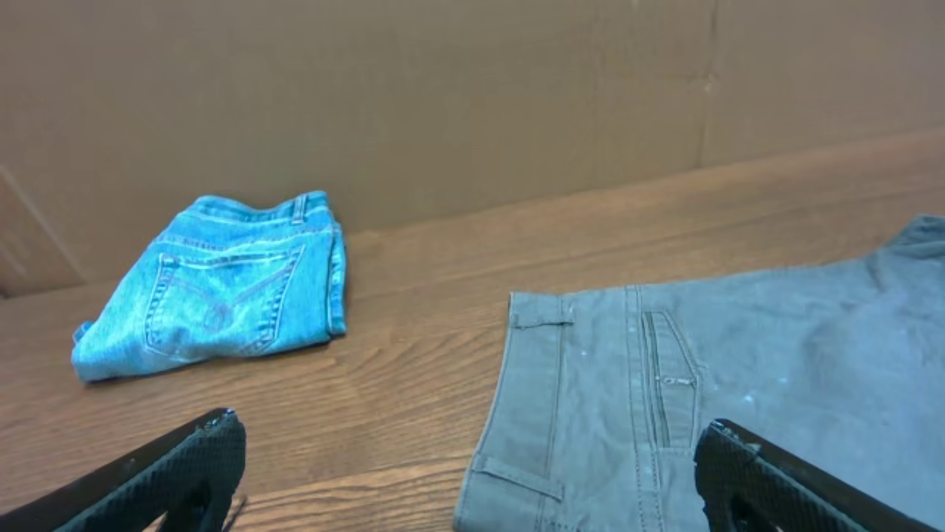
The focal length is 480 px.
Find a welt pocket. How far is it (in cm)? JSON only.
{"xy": [671, 382], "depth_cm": 32.5}
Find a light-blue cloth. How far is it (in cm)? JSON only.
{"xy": [231, 288], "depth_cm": 45.2}
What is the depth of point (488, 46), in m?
0.525
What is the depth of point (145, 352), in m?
0.407
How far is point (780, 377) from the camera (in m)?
0.314
